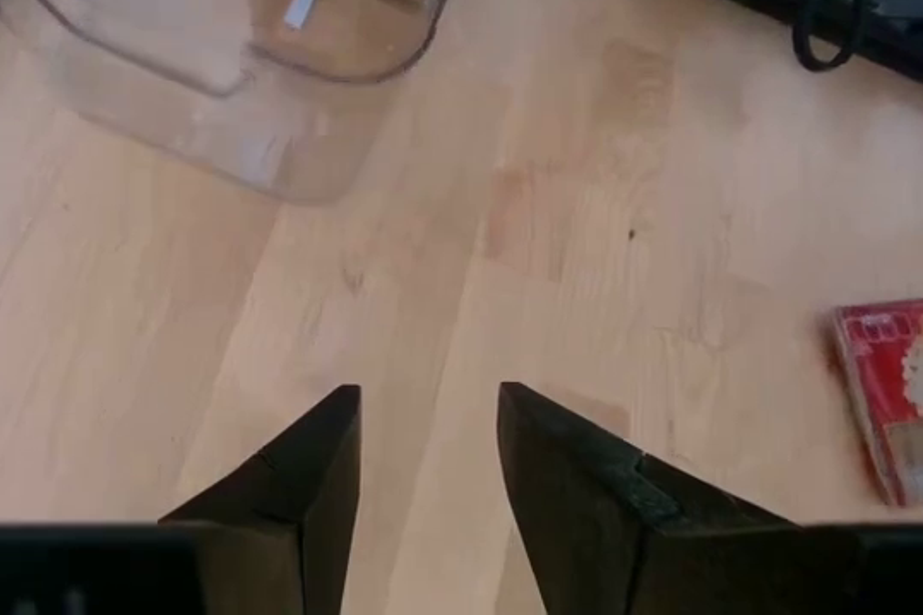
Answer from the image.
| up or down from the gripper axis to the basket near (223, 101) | up |
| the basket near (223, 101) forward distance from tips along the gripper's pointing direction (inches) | 7.2 |
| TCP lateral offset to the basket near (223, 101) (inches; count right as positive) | -3.4 |
